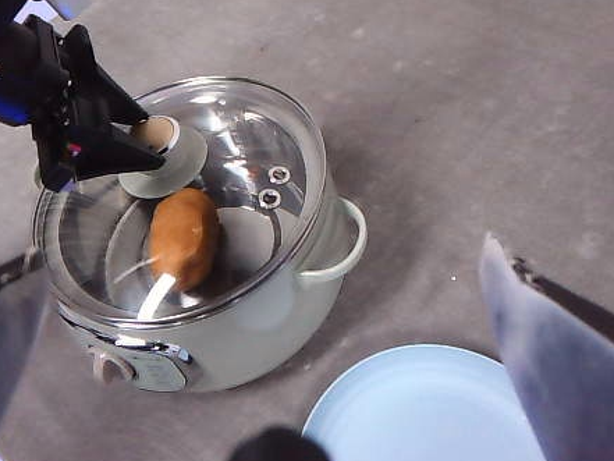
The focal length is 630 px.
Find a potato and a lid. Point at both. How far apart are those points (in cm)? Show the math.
Potato: pixel (183, 241), depth ≈ 49.8 cm
Lid: pixel (263, 169), depth ≈ 56.9 cm
Difference across the image ≈ 8.4 cm
Depth difference = 56.9 − 49.8 = 7.1 cm
Straight-line distance = √(difference across the image² + depth difference²) = √(8.4² + 7.1²) = 11.0 cm
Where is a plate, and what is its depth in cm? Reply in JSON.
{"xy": [418, 412], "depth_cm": 47.2}
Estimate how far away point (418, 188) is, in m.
0.608
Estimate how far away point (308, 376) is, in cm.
51.2
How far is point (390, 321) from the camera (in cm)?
52.9
